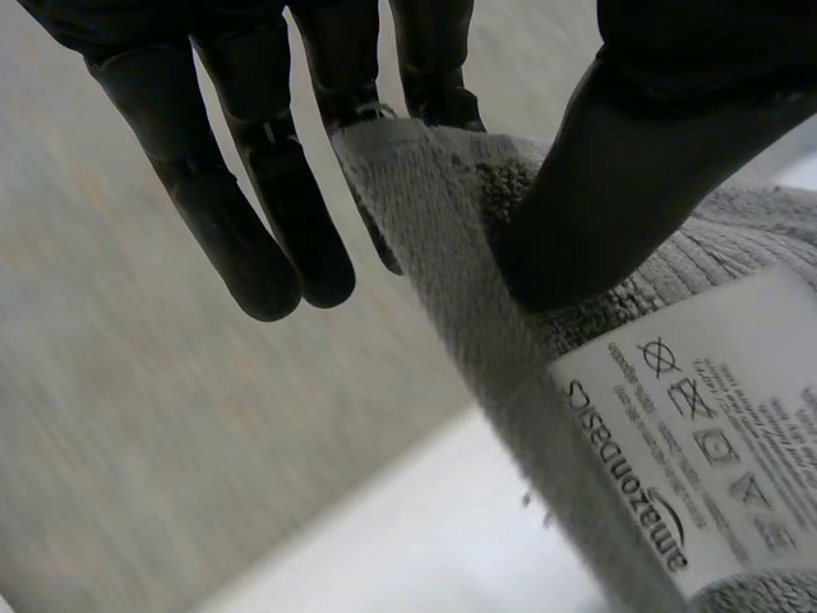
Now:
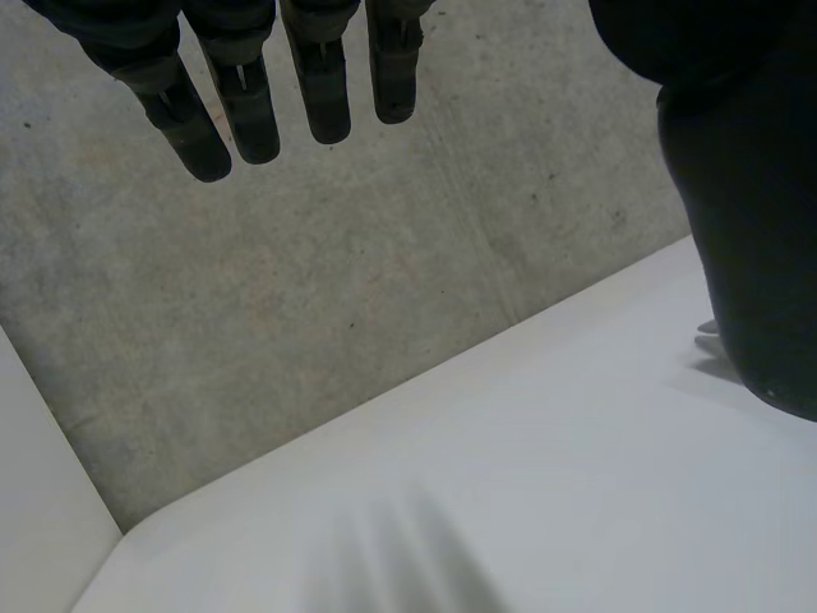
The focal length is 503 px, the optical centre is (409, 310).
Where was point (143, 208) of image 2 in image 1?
[82, 306]
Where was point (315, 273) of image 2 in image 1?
[294, 353]
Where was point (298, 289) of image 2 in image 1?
[275, 373]
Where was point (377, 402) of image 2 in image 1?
[382, 491]
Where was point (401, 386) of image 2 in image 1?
[406, 466]
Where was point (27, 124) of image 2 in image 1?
out of view
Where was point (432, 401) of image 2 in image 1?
[451, 489]
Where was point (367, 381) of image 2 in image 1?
[366, 465]
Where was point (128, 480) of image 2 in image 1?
out of view
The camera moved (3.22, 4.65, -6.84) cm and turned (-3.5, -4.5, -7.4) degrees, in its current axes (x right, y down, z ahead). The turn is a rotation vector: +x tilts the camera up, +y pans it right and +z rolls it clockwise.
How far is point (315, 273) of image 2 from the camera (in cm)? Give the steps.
Match in image 1: (294, 353)
Lens distortion: small
With the camera's turn undone = (294, 353) rotated by (3.5, 4.5, 7.4) degrees = (333, 309)
Disparity in y = 309 - 273 = 36 px
Pixels from centre = 309 - 310 = -1 px
Depth = (focal length * move down - pixels from centre * move ahead) / disparity = (503 * 4.65 - (-1) * (-6.84)) / 36 = (2338.95 - 6.84) / 36 = 2332.11 / 36 = 64.8 cm
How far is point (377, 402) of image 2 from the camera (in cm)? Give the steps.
Match in image 1: (382, 491)
Lens distortion: small
With the camera's turn undone = (382, 491) rotated by (3.5, 4.5, 7.4) degrees = (401, 454)
Disparity in y = 454 - 402 = 52 px
Pixels from centre = 454 - 310 = 144 px
Depth = (focal length * move down - pixels from centre * move ahead) / disparity = (503 * 4.65 - 144 * (-6.84)) / 52 = (2338.95 - (-984.96)) / 52 = 3323.91 / 52 = 63.9 cm
